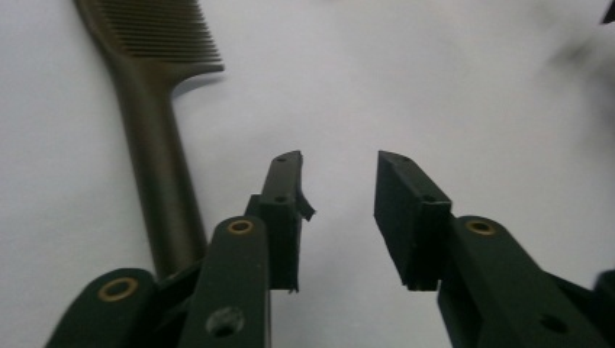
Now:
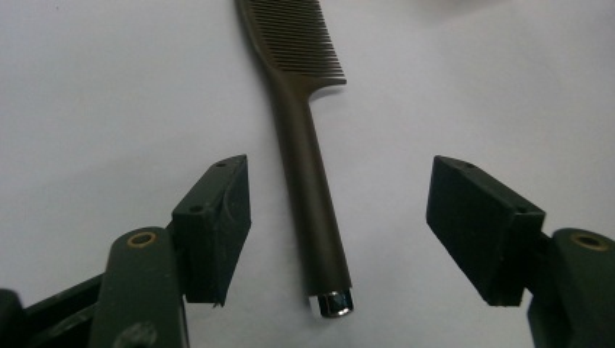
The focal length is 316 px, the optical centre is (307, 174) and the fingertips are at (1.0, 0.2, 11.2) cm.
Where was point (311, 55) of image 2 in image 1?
[176, 37]
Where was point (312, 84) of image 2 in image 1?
[177, 73]
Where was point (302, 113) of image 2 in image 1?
[158, 109]
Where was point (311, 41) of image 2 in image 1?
[176, 19]
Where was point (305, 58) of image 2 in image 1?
[167, 41]
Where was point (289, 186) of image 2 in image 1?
[140, 192]
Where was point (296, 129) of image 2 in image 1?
[151, 129]
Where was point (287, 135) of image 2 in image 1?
[139, 138]
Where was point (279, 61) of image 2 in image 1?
[127, 44]
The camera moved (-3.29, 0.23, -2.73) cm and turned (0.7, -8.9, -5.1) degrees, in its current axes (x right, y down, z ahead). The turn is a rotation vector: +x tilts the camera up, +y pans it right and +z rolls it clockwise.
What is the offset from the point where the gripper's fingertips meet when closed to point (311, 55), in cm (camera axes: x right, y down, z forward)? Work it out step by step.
Same point in image 1: (176, 37)
Lens distortion: small
Corrected for the turn = (176, 37) rotated by (-0.7, 8.9, 5.1) degrees = (243, 39)
Disparity in x = 243 - 311 = -68 px
Pixels from centre = 243 - 307 = -64 px
Depth = (focal length × move right - pixels from centre × move ahead) / disparity = (316 × (-3.29) - (-64) × (-2.73)) / (-68) = (-1039.64 - 174.72) / (-68) = -1214.36 / (-68) = 17.9 cm
Right of the camera = (x - centre x) × depth / focal length = (311 - 307) × 17.9 / 316 = 0.2 cm
Down from the camera = (y - centre y) × depth / focal length = (55 - 174) × 17.9 / 316 = -6.7 cm
Offset = (right, down, depth) - fingertips = (0.2, -6.7, 17.9) - (1.0, 0.2, 11.2) = (-0.8, -6.9, 6.7) cm
Would closing now pinch that exact spot? no
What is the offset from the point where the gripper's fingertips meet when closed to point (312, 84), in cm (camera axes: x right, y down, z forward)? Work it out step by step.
Same point in image 1: (177, 73)
Lens distortion: small
Corrected for the turn = (177, 73) rotated by (-0.7, 8.9, 5.1) degrees = (240, 73)
Disparity in x = 240 - 312 = -72 px
Pixels from centre = 240 - 307 = -67 px
Depth = (focal length × move right - pixels from centre × move ahead) / disparity = (316 × (-3.29) - (-67) × (-2.73)) / (-72) = (-1039.64 - 182.91) / (-72) = -1222.55 / (-72) = 17.0 cm
Right of the camera = (x - centre x) × depth / focal length = (312 - 307) × 17.0 / 316 = 0.3 cm
Down from the camera = (y - centre y) × depth / focal length = (84 - 174) × 17.0 / 316 = -4.8 cm
Offset = (right, down, depth) - fingertips = (0.3, -4.8, 17.0) - (1.0, 0.2, 11.2) = (-0.7, -5.0, 5.8) cm
Would closing now pinch that exact spot? no
